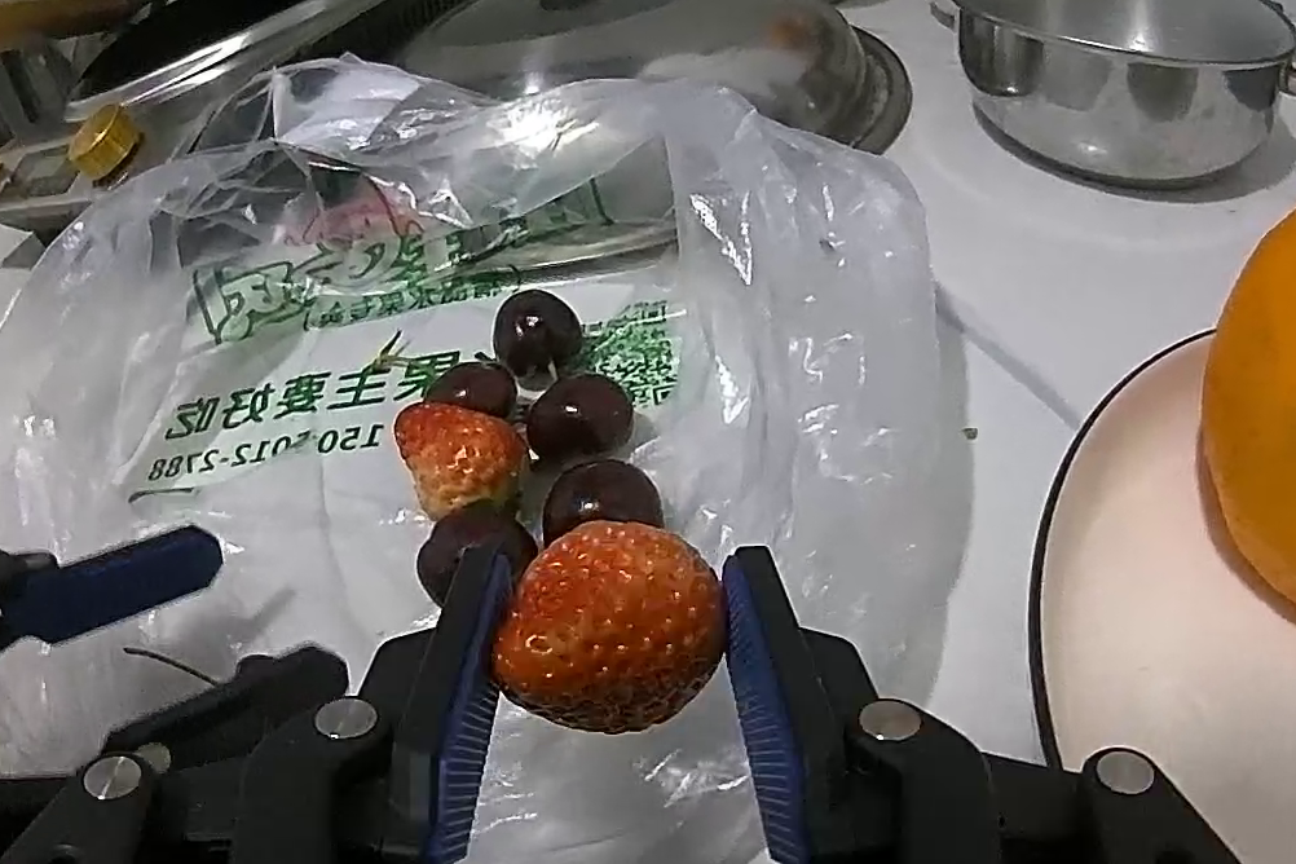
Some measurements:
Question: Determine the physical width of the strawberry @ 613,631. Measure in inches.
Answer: 1.2

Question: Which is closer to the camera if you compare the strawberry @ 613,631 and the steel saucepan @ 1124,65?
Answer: strawberry

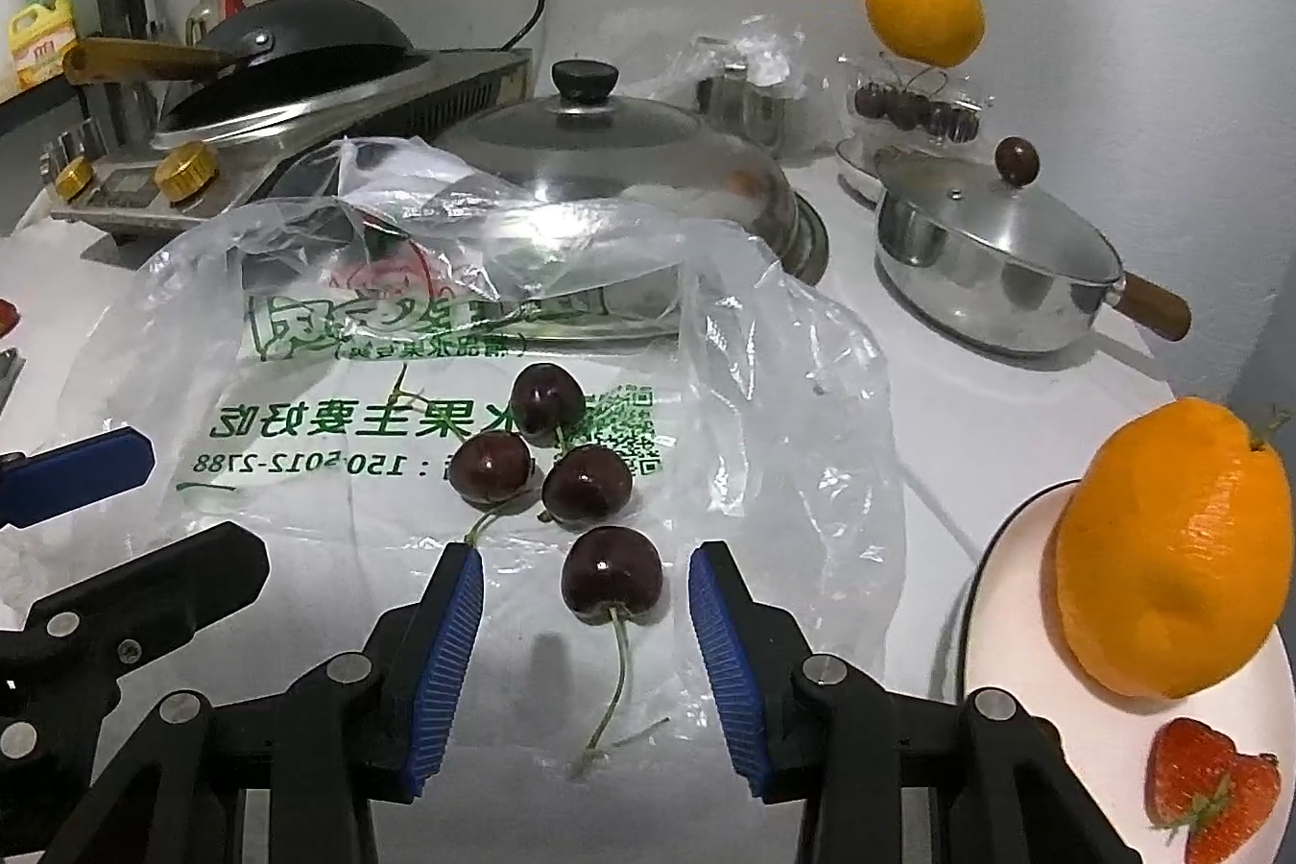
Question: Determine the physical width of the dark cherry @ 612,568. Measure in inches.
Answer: 1.1

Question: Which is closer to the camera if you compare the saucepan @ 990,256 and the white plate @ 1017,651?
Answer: white plate

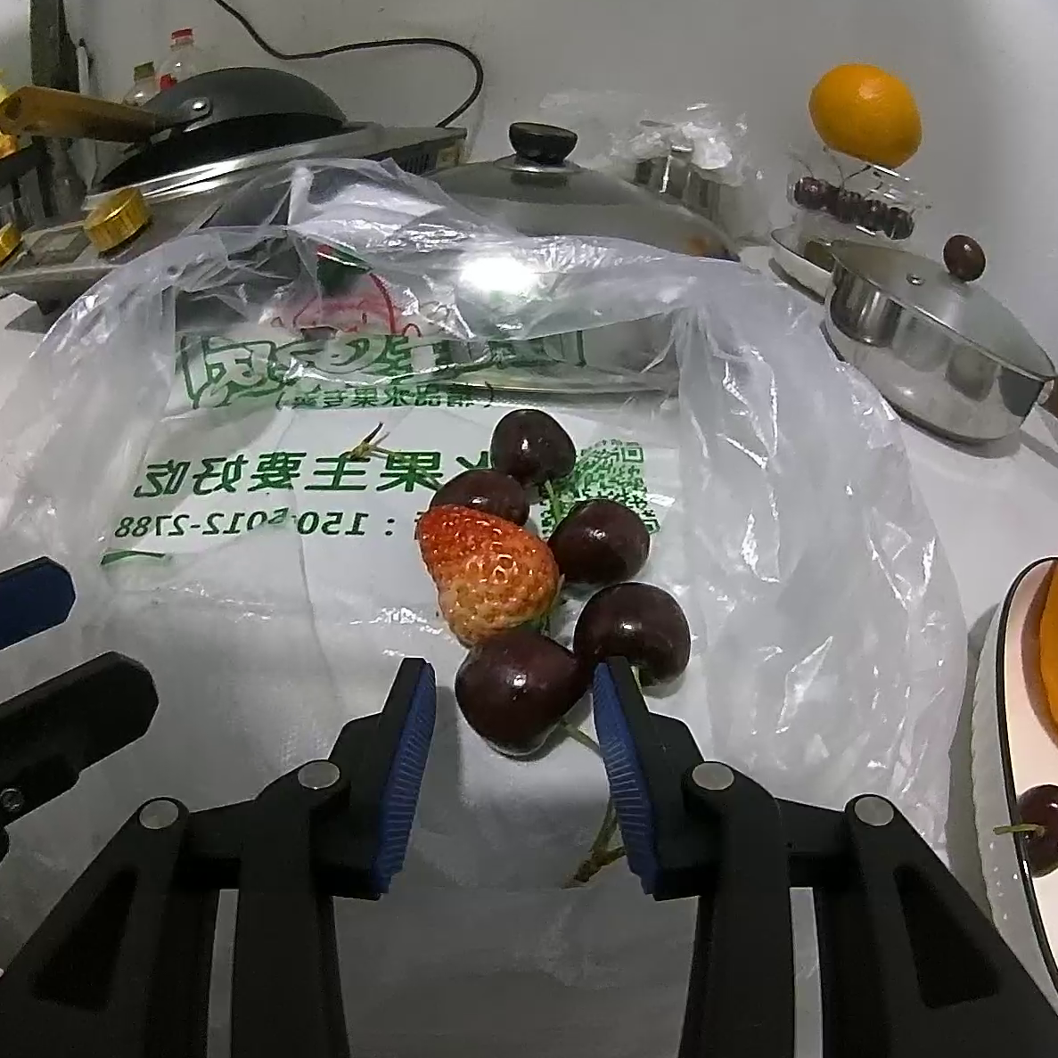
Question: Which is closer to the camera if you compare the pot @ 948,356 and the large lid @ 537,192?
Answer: pot

